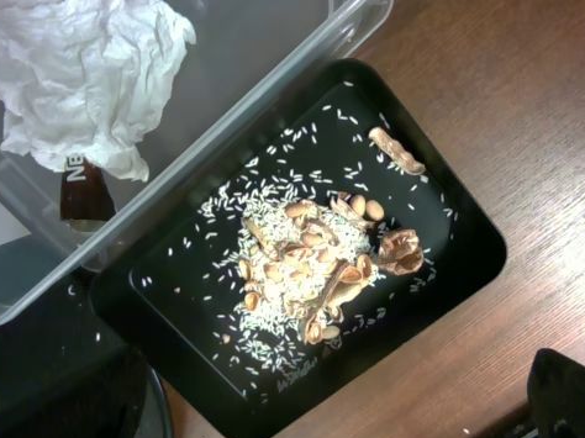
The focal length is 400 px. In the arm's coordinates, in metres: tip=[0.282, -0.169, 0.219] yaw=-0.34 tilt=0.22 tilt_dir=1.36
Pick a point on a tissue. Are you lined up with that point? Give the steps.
Tissue: pixel (79, 57)
Going straight down, the gripper lands at: (344, 205)
Offset right in the picture ~ -0.160 m
Offset up in the picture ~ 0.099 m
Picture right, in the arm's axes = (cos(yaw), sin(yaw)) = (cos(-0.34), sin(-0.34)) = (0.943, -0.333)
Picture up, in the arm's axes = (-sin(yaw), cos(yaw)) = (0.333, 0.943)
Move = offset right * picture right + offset up * picture up = -0.160 * (0.943, -0.333) + 0.099 * (0.333, 0.943) = (-0.118, 0.147) m
Goal = tip + move = (0.282, -0.169) + (-0.118, 0.147) = (0.164, -0.022) m
Distance to move = sqrt((-0.118)**2 + 0.147**2) = 0.189 m
Lined up (within 0.02 m)? 0.189 >= 0.02, so no
